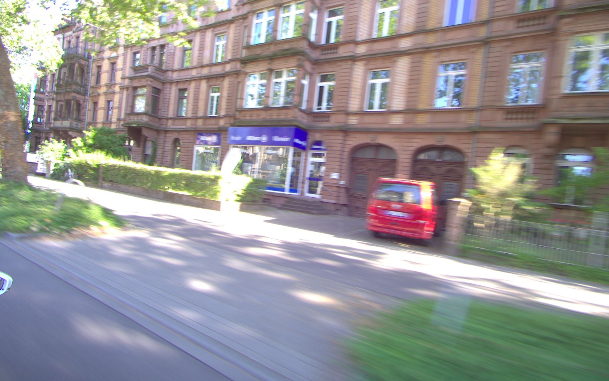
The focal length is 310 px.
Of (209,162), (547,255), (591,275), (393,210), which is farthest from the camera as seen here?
(209,162)

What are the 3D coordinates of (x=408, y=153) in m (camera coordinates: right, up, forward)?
(5.06, 2.15, 15.39)

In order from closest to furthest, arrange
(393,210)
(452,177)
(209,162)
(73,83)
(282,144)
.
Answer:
(393,210) → (452,177) → (282,144) → (209,162) → (73,83)

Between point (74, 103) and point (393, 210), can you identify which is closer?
point (393, 210)

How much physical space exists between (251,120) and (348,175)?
21.9 ft

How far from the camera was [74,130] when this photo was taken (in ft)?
103

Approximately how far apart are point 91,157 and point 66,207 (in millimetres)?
14787

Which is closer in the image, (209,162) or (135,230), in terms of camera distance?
(135,230)

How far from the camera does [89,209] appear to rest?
719 cm

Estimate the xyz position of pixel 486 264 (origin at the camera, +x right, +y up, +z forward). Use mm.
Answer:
(4567, -1590, 7923)

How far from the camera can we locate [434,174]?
15300mm

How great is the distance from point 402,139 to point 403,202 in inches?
278

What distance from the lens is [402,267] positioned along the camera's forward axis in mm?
6616

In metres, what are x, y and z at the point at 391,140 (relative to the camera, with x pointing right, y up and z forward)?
(4.34, 2.84, 15.85)

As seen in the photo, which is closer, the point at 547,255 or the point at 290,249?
the point at 290,249

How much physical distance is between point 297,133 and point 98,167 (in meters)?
12.2

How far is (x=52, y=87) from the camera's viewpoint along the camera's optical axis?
121 ft

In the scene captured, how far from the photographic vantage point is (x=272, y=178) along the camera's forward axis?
713 inches

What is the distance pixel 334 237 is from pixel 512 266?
15.6 ft

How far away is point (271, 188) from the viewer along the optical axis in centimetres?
1771

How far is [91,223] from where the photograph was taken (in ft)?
22.5

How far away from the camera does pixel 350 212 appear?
57.5 ft

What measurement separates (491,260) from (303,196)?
11247 mm
